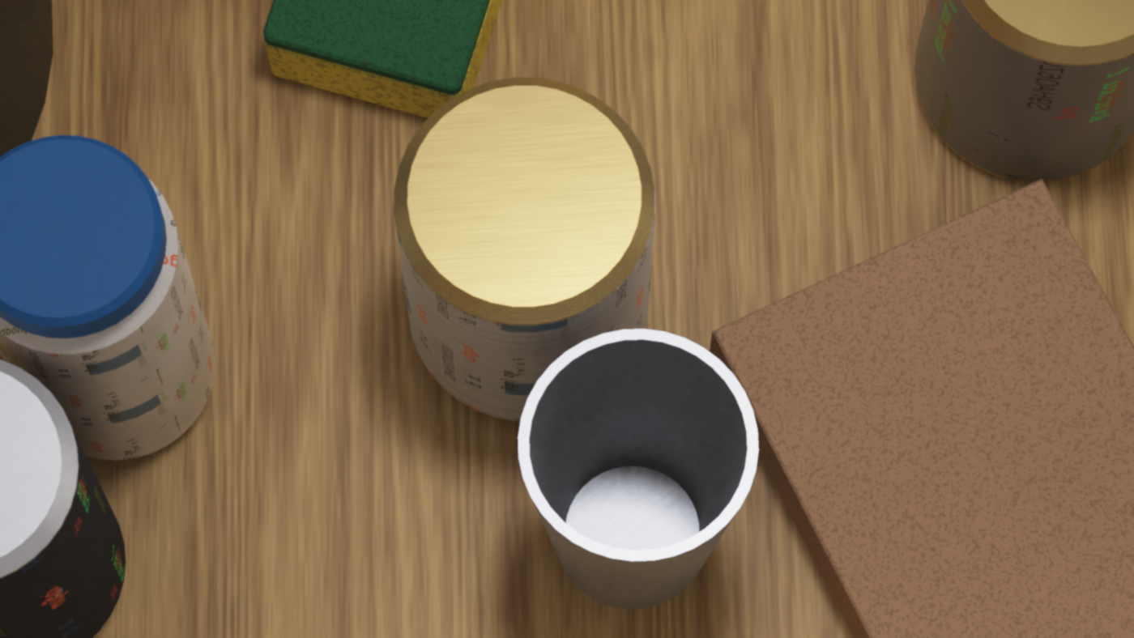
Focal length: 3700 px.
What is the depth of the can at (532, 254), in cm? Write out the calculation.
True span ≈ 8.5 cm
Endpoints: (507, 78), (548, 368)
Apparent span = √((548 − 507)² + (368 − 78)²) = 293 px
Distance = focal length × true span / apparent span = 3700 × 8.5 / 293 = 107.3 cm
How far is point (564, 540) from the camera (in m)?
1.028
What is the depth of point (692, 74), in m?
1.170
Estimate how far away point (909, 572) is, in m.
1.094
